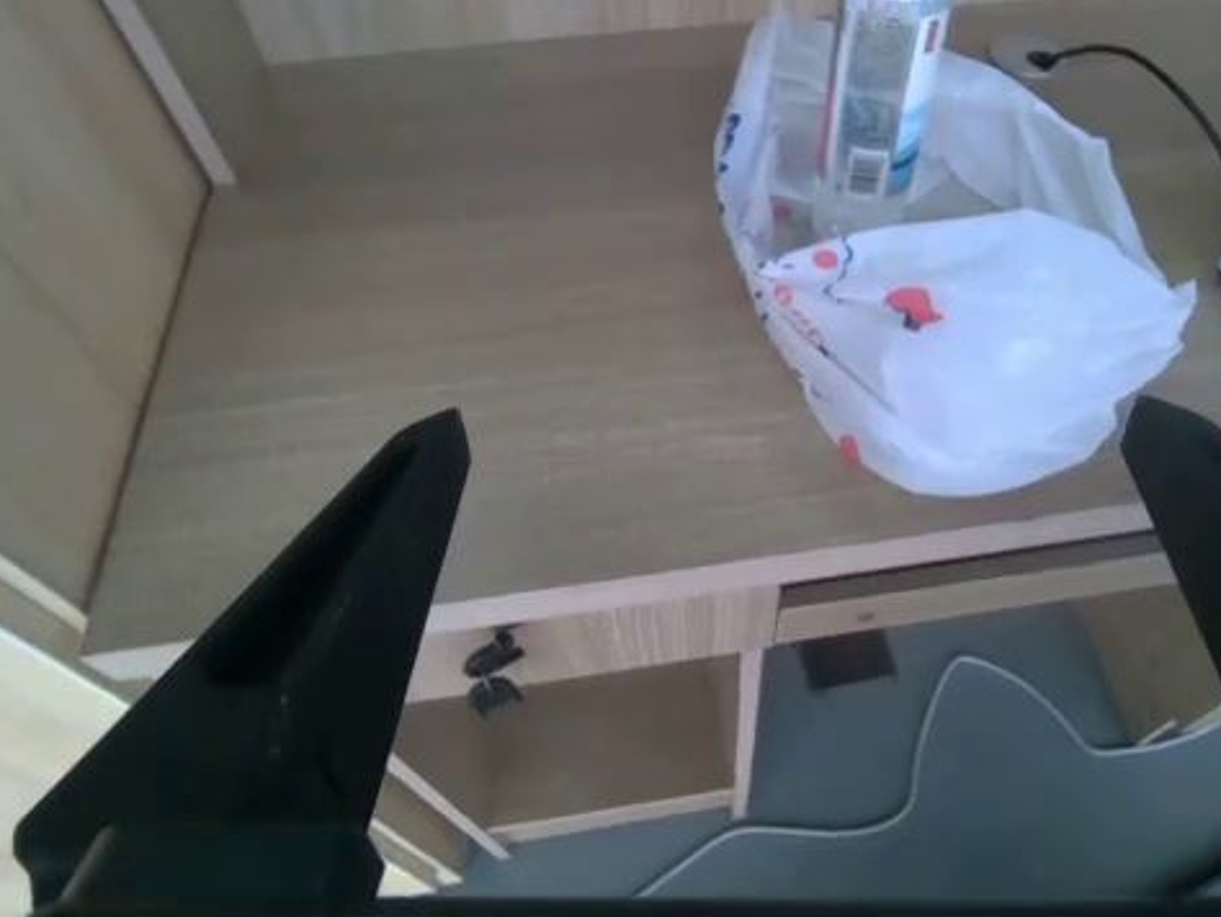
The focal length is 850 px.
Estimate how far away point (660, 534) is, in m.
0.404
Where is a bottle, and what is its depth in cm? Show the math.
Pixel: (859, 184)
Edge pixels: (828, 103), (927, 120)
Apparent span = sqrt((927 - 828)^2 + (120 - 103)^2) = 100 px
Real span ≈ 5.4 cm
Depth = focal length * real span / apparent span = 850 * 5.4 / 100 = 45.9 cm
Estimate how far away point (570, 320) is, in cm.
48.0
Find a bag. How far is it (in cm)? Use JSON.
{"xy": [974, 323], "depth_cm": 34.2}
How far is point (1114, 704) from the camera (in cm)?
108.5
